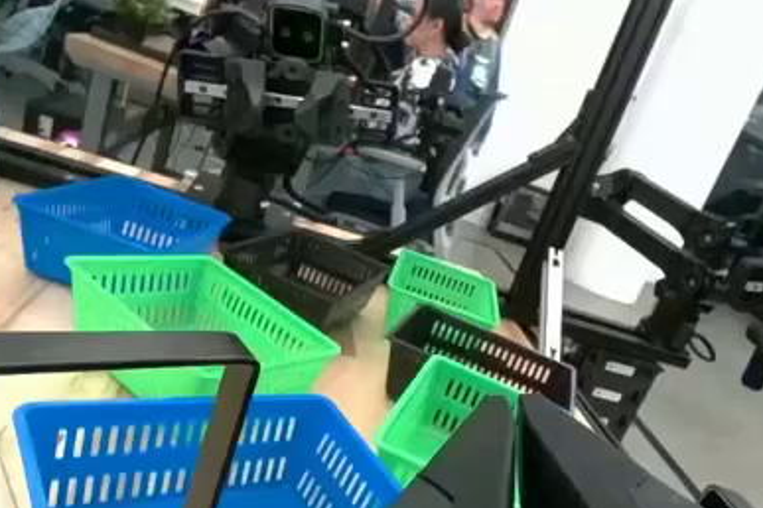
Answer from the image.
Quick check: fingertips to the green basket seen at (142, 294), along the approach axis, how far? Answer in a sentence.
For the fingertips to be even with the green basket seen at (142, 294), the arm must advance 33.9 centimeters.

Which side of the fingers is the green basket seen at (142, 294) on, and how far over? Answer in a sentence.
The lateral move that lines the hand up with the green basket seen at (142, 294) is 23.6 centimeters to the left.

